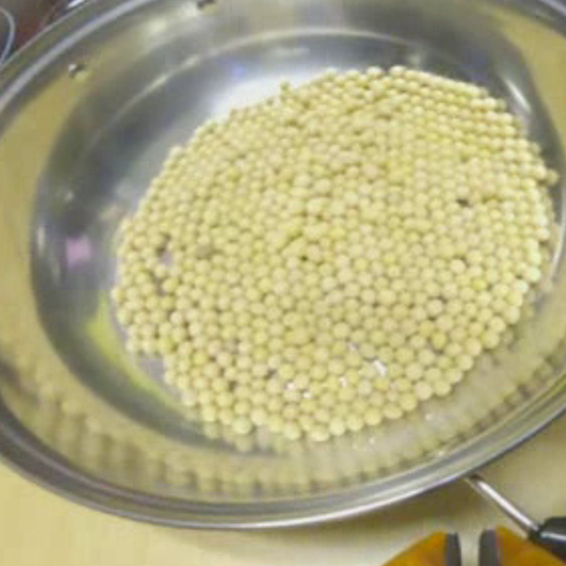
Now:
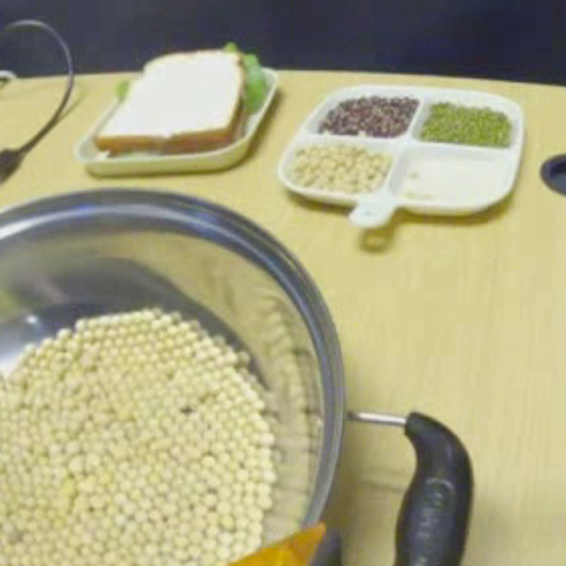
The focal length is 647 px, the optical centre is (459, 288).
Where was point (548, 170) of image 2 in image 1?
out of view
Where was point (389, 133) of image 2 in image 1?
out of view
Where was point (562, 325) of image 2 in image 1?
out of view
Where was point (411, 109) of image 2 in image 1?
out of view
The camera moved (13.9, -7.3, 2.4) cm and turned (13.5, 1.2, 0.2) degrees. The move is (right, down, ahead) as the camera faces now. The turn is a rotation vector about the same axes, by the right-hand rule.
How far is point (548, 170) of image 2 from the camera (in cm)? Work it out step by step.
Match in image 1: out of view, so can't triangulate
Depth ~ 44.9 cm
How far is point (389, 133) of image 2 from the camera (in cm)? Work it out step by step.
Match in image 1: out of view, so can't triangulate
Depth ~ 46.1 cm
